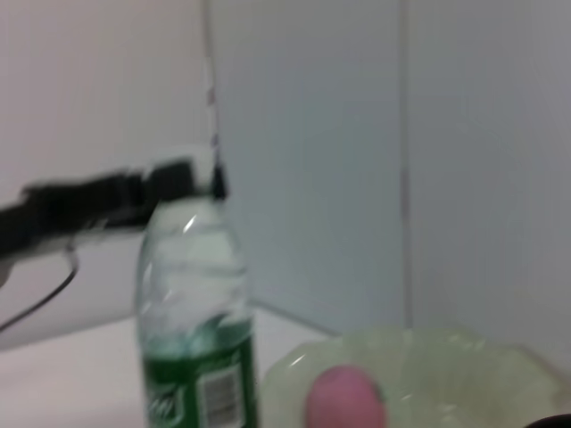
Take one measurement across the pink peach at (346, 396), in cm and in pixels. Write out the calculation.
Actual size ≈ 5.4 cm
Endpoints: (307, 396), (380, 396)
Apparent size = 380 − 307 = 73 px
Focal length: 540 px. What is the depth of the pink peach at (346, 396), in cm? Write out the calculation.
Distance from the camera = focal length × actual size ÷ apparent size = 540 × 5.4 ÷ 73 = 39.9 cm
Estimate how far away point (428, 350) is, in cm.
47.7
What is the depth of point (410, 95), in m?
0.501
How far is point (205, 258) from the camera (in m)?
0.291
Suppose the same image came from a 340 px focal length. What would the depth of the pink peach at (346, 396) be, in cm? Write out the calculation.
Distance from the camera = focal length × actual size ÷ apparent size = 340 × 5.4 ÷ 73 = 25.2 cm
